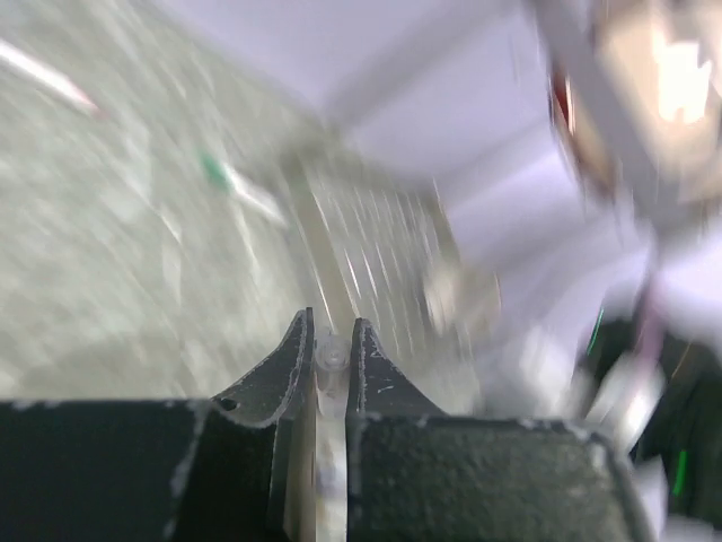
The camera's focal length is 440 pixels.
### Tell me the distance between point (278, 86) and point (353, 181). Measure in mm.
approx. 205 millimeters

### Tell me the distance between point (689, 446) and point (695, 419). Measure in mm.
approx. 18 millimeters

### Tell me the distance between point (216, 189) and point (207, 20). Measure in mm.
approx. 248 millimeters

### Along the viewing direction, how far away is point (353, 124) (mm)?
approx. 768 millimeters

